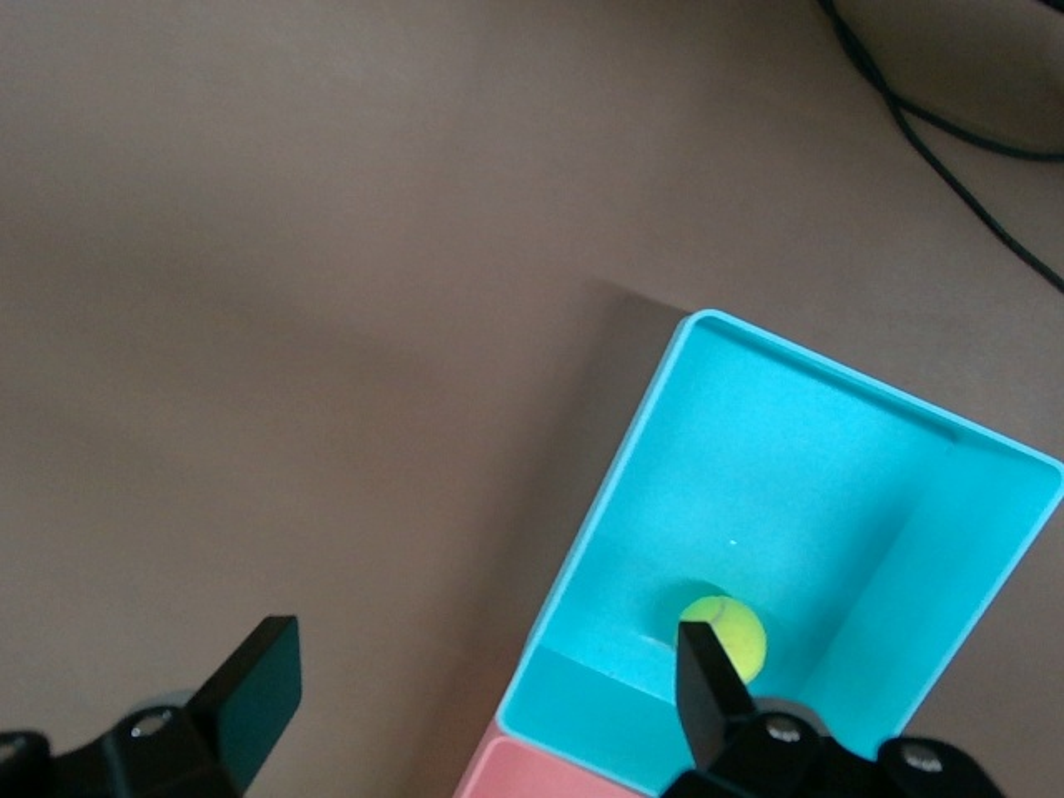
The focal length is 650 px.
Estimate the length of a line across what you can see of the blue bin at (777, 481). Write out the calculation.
Physical span: about 25.0 cm
Edges: (592, 505), (939, 673)
Span in pixels = sqrt((939 - 592)^2 + (673 - 505)^2) = 386 px
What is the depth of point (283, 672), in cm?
14.2
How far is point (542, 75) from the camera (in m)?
0.453
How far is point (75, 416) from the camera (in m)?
0.546
